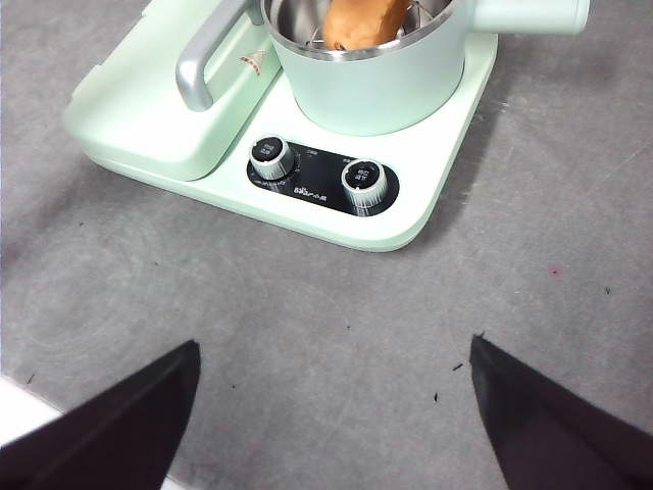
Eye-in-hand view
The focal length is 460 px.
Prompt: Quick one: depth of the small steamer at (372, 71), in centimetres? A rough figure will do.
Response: 32

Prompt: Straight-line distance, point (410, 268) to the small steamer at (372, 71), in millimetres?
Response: 156

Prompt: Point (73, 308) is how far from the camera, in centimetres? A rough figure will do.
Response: 43

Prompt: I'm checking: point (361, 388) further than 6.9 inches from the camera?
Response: Yes.

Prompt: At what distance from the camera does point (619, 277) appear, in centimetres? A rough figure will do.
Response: 34

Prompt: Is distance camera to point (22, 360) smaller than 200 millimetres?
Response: No.

